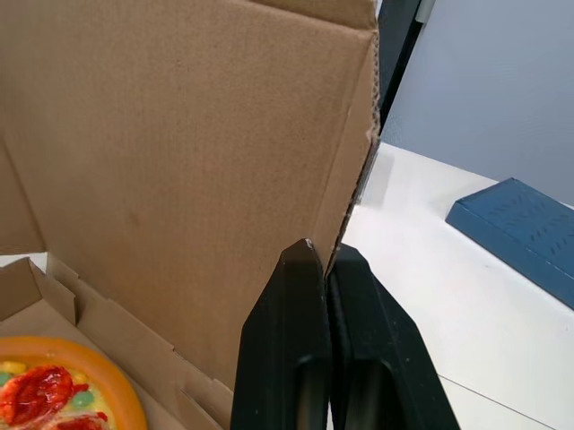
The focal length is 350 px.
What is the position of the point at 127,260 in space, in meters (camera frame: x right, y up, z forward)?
(-0.084, -0.023, 0.193)

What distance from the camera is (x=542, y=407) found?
0.905 feet

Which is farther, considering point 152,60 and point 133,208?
point 133,208

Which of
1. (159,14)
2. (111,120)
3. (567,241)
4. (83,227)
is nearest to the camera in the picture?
(159,14)

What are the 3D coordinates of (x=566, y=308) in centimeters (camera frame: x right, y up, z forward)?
(31.1, -9.8, 37.7)

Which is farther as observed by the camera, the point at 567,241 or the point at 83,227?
the point at 567,241

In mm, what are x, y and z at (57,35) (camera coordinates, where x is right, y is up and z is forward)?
(-90, 74, 140)

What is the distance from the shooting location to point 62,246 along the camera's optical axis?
233 millimetres

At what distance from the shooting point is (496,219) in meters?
0.43

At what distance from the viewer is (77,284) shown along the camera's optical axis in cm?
24.5

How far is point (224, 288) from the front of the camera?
0.15m

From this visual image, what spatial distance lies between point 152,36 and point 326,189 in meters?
0.08

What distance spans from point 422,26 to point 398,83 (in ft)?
0.35

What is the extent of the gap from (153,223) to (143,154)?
3.4 centimetres

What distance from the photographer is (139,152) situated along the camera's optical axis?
0.15 meters

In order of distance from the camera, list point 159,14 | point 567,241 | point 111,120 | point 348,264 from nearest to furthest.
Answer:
point 348,264 < point 159,14 < point 111,120 < point 567,241

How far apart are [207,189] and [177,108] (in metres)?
0.03

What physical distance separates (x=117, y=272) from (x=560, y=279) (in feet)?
1.45

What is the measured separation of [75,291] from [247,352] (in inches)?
9.13

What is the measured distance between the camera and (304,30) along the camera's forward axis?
89mm

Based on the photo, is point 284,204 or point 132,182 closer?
point 284,204

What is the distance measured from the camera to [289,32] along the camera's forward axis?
0.299ft

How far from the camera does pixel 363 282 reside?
73 mm
